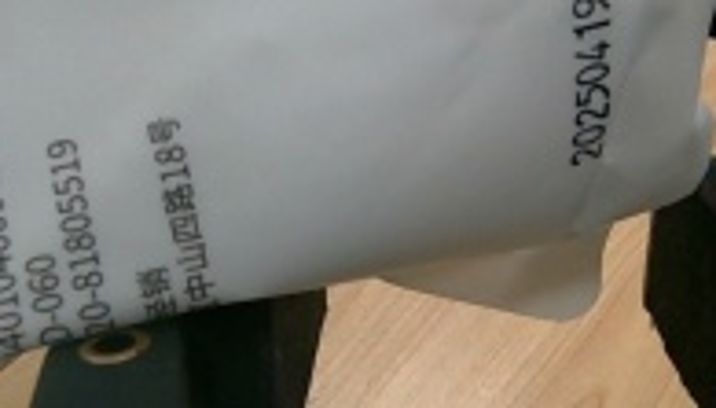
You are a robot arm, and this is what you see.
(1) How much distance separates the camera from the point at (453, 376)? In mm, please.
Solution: 219 mm.
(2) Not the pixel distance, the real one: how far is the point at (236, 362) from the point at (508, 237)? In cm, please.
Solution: 2.4 cm.
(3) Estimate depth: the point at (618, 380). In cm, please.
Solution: 21.5 cm.
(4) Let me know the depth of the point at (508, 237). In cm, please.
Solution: 6.5 cm.
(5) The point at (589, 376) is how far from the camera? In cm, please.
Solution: 21.6 cm.
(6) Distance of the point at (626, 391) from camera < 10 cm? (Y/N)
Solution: N.
